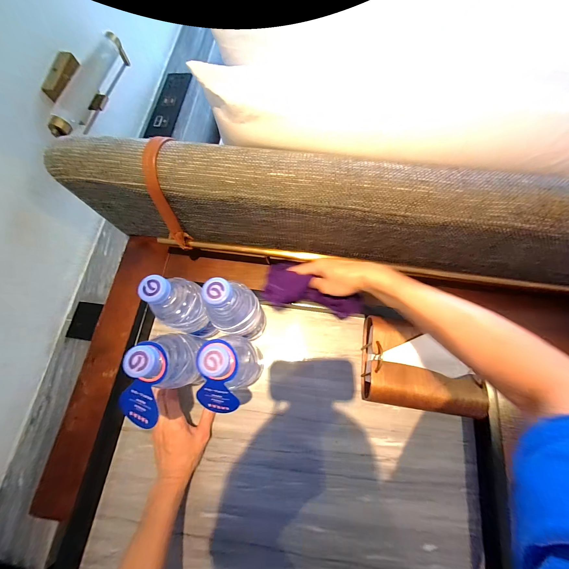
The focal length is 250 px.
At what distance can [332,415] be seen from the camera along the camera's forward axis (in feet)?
1.318

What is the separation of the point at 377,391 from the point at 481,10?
2.571 metres

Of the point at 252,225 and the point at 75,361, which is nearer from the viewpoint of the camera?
the point at 252,225

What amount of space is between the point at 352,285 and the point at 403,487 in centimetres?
31.7

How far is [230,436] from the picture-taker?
0.404 meters

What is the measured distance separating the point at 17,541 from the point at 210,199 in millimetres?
712

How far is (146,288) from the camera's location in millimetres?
273

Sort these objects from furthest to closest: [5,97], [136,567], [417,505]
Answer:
[5,97] > [417,505] > [136,567]

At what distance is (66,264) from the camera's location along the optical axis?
58.4 centimetres

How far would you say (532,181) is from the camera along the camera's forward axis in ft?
1.015

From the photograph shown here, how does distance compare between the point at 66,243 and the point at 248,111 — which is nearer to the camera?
the point at 248,111

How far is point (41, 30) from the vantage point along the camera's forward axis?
51.7 centimetres

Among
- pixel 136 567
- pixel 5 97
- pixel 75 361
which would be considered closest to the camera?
pixel 136 567

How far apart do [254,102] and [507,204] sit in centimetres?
35.9

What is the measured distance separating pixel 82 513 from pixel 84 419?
135mm

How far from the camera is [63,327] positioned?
1.919 feet

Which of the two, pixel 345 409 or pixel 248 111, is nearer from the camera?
pixel 248 111

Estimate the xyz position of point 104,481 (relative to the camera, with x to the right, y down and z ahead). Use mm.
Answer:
(-277, 303, 383)

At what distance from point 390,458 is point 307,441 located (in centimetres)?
12.9

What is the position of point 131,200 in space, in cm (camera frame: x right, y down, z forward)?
(-25.3, -13.8, 41.3)

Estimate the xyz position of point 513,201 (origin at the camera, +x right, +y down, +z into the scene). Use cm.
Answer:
(28.4, -10.3, 31.0)

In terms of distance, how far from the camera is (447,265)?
467mm

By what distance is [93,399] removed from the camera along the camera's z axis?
0.443m
